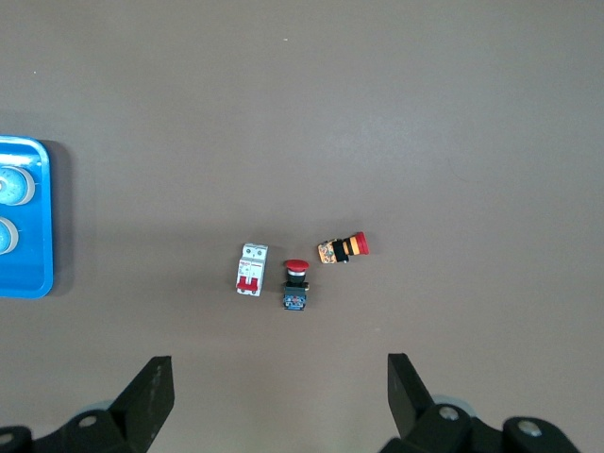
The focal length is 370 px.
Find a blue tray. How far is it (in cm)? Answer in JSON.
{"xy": [25, 266], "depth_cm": 62.2}
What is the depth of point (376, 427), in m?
0.65
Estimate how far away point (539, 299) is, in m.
0.61
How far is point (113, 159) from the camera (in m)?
0.60
